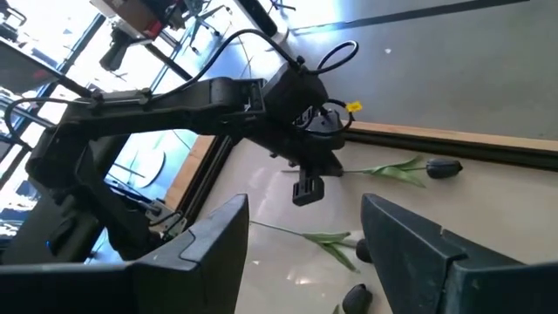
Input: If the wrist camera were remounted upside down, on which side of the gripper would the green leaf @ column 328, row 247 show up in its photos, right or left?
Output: left
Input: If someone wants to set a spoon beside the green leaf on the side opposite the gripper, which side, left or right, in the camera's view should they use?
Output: right
